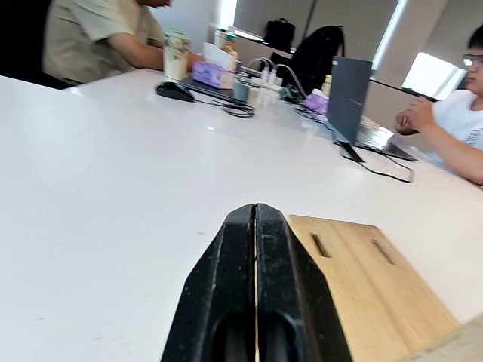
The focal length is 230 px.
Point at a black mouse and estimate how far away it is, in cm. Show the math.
Position in the image: (174, 90)
Opposite edges: (157, 86), (193, 95)
Apparent size = √((193 - 157)² + (95 - 86)²) = 37 px
Real size ≈ 10.0 cm
Distance from the camera = focal length × real size / apparent size = 230 × 10.0 / 37 = 62.2 cm
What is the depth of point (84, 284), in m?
0.184
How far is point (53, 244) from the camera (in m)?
0.204
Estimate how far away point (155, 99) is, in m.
0.616
